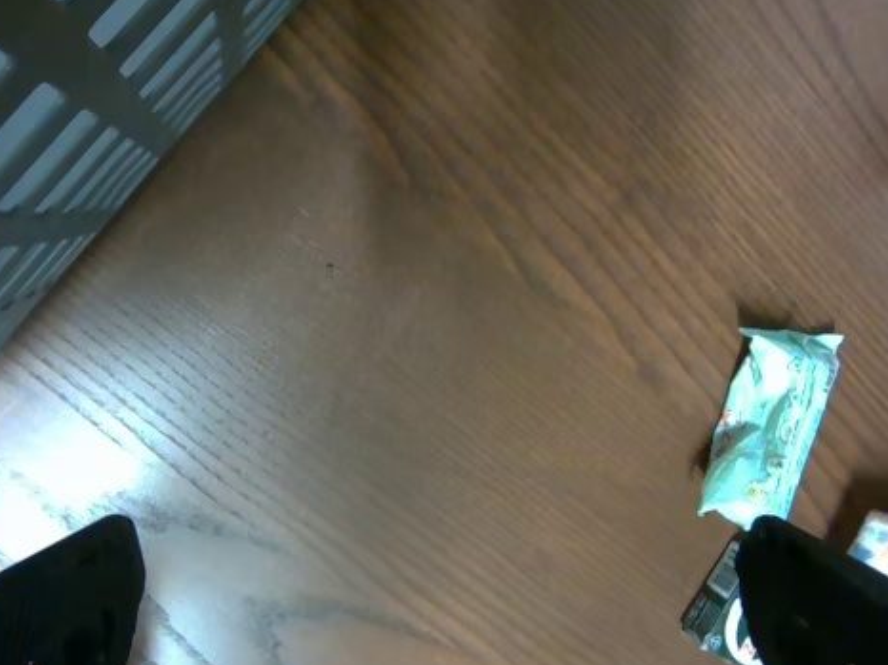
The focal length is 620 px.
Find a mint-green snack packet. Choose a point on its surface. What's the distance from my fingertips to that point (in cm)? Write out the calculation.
Where the fingertips would meet: pixel (429, 554), depth ≈ 9.5 cm
Mint-green snack packet: pixel (780, 389), depth ≈ 33.4 cm
Forward = object depth - fingertip depth = 33.4 - 9.5 = 23.9 cm
Right of the fingertips ≈ 18.8 cm
Down from the fingertips ≈ -0.4 cm
Total distance = √(forward² + right² + down²) = √(23.9² + 18.8² + (-0.4)²) = 30.4 cm
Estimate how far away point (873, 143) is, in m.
0.360
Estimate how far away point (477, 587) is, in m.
0.335
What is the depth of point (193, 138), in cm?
27.5
